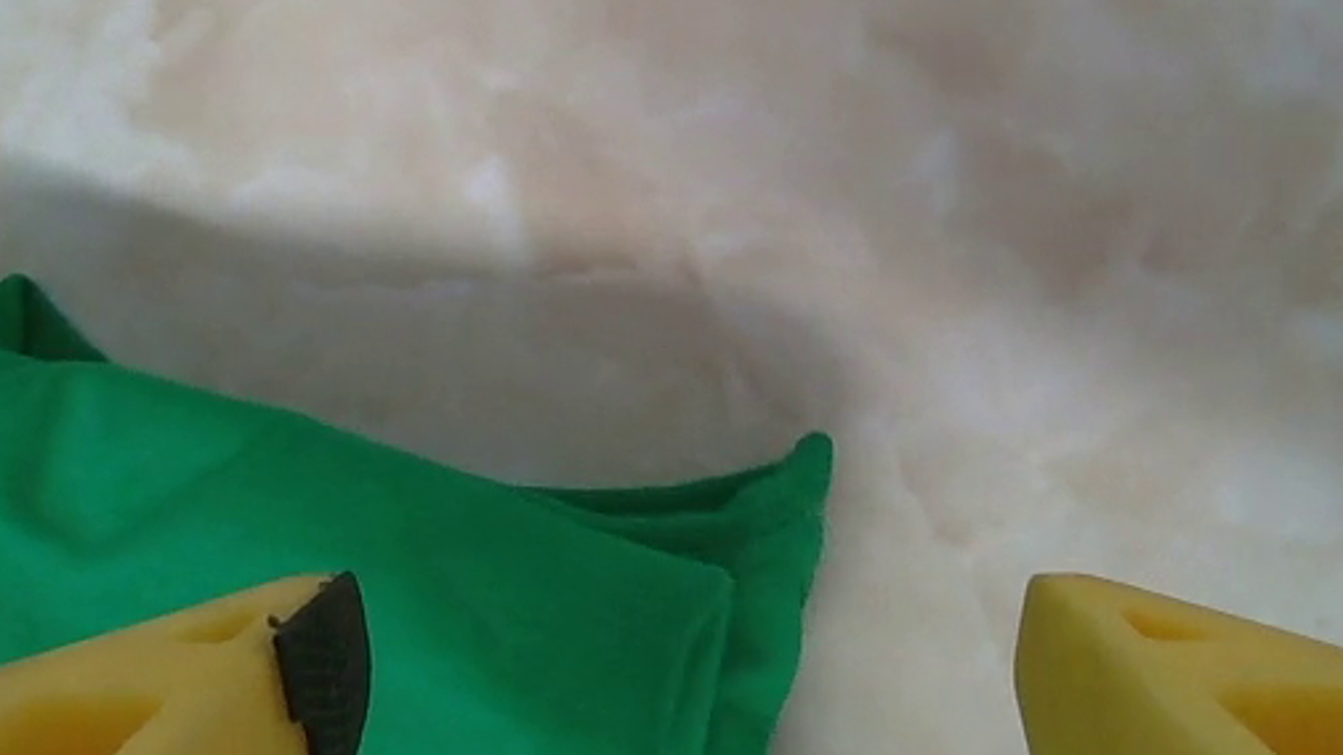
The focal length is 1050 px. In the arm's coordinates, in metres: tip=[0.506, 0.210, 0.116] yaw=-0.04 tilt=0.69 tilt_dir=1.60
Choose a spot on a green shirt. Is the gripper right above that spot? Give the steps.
Green shirt: at (232, 514)
Going straight down, the gripper lands at: (708, 574)
Error right in the image ~ -0.068 m
Error up in the image ~ 0.008 m
Image right, in the arm's axes = (cos(yaw), sin(yaw)) = (cos(-0.04), sin(-0.04)) = (0.999, -0.040)
Image up, in the arm's axes = (-sin(yaw), cos(yaw)) = (0.040, 0.999)
Move = error right * image right + error up * image up = -0.068 * (0.999, -0.040) + 0.008 * (0.040, 0.999) = (-0.068, 0.011) m
Target = tip + move = (0.506, 0.210) + (-0.068, 0.011) = (0.438, 0.221) m
Length of the move = sqrt((-0.068)**2 + 0.011**2) = 0.069 m
Lined up (within 0.02 m)? 0.069 >= 0.02, so no
